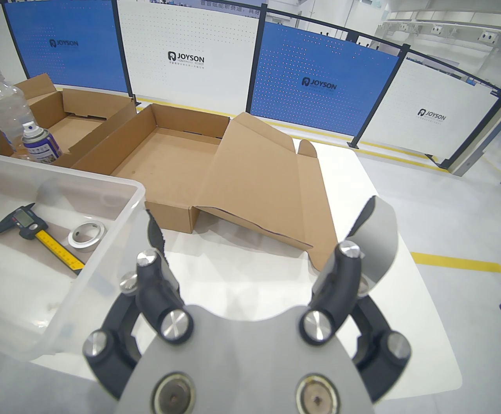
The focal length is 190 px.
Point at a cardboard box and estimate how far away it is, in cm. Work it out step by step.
Position in the image: (249, 178)
Opposite edges: (100, 143), (328, 203)
Apparent span = √((328 − 100)² + (203 − 143)²) = 236 px
Real span ≈ 47.9 cm
Depth = focal length × real span / apparent span = 190 × 47.9 / 236 = 38.6 cm
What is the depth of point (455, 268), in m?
1.271
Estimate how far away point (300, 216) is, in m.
0.367
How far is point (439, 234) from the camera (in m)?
1.497
